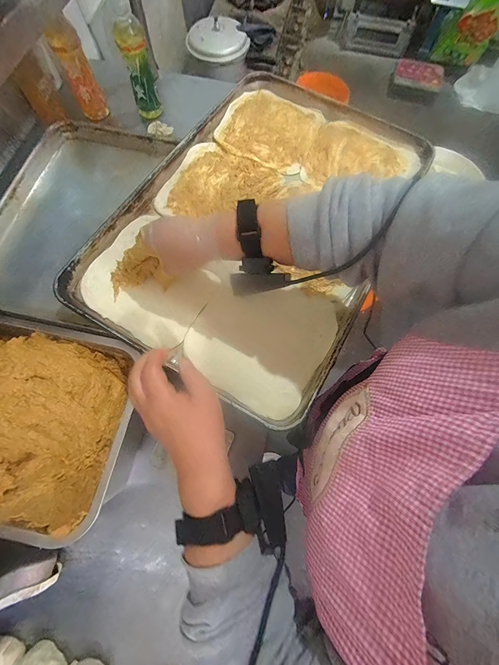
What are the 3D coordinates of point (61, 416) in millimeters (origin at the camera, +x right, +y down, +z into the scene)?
(-285, 126, 414)

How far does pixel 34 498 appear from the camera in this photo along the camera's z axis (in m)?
0.368

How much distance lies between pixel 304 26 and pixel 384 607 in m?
2.860

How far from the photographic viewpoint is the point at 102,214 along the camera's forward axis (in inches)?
19.44

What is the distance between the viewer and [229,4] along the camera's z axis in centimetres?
163.9

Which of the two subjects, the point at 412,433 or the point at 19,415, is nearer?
the point at 412,433

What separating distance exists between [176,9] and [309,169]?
1.539 meters

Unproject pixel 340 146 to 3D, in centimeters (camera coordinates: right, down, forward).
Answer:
(17.3, -35.7, 52.1)

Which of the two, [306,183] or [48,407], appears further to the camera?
[306,183]

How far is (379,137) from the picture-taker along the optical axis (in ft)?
1.750

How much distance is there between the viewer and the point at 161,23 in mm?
1183

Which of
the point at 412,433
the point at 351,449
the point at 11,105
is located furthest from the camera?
the point at 11,105

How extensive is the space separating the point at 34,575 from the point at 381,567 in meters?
0.479

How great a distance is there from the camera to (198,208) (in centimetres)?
46.9

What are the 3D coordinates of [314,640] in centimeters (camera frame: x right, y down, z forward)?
(5.4, 25.4, 22.6)

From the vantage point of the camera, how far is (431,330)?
241 mm

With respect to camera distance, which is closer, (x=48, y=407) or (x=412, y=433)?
(x=412, y=433)

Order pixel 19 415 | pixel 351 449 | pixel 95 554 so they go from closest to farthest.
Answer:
pixel 351 449, pixel 19 415, pixel 95 554

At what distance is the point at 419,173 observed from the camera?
50.3cm

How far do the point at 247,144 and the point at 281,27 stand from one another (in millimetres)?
1989

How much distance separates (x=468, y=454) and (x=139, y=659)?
56.3 cm

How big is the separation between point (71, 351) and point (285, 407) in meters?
0.338

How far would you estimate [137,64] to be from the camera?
25.98 inches
